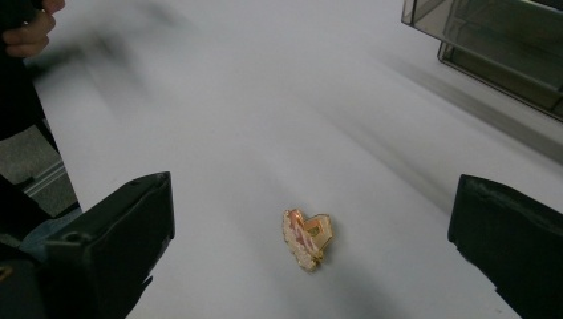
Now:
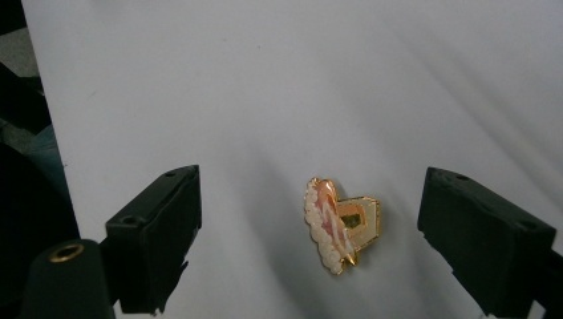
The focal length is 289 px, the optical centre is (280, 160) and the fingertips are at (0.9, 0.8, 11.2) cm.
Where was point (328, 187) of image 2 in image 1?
[296, 214]
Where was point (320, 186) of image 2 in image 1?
[291, 215]
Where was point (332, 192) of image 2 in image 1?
[299, 216]
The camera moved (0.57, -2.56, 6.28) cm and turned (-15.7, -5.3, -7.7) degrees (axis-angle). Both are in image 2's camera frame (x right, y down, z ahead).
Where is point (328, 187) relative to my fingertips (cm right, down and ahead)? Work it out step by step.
Match in image 1: (296, 214)
Lens distortion: small
Corrected for the turn = (296, 214) rotated by (15.7, 5.3, 7.7) degrees = (321, 138)
Parallax in y = 138 - 187 = -49 px
Pixels from centre = 138 - 160 = -22 px
Depth = (focal length × move down - pixels from centre × move ahead) / parallax = (289 × (-2.56) - (-22) × 6.28) / (-49) = (-739.84 - (-138.16)) / (-49) = -601.68 / (-49) = 12.3 cm
Right of the camera = (x - centre x) × depth / focal length = (328 - 280) × 12.3 / 289 = 2.0 cm
Down from the camera = (y - centre y) × depth / focal length = (187 - 160) × 12.3 / 289 = 1.1 cm
Offset = (right, down, depth) - fingertips = (2.0, 1.1, 12.3) - (0.9, 0.8, 11.2) = (1.1, 0.3, 1.1) cm
Between the fingers? maybe
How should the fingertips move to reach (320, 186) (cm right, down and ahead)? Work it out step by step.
Match in image 1: (291, 215)
Lens distortion: small
Corrected for the turn = (291, 215) rotated by (15.7, 5.3, 7.7) degrees = (316, 138)
Parallax in y = 138 - 186 = -48 px
Pixels from centre = 138 - 160 = -22 px
Depth = (focal length × move down - pixels from centre × move ahead) / parallax = (289 × (-2.56) - (-22) × 6.28) / (-48) = (-739.84 - (-138.16)) / (-48) = -601.68 / (-48) = 12.5 cm
Right of the camera = (x - centre x) × depth / focal length = (320 - 280) × 12.5 / 289 = 1.7 cm
Down from the camera = (y - centre y) × depth / focal length = (186 - 160) × 12.5 / 289 = 1.1 cm
Offset = (right, down, depth) - fingertips = (1.7, 1.1, 12.5) - (0.9, 0.8, 11.2) = (0.8, 0.3, 1.3) cm
Between the fingers? maybe
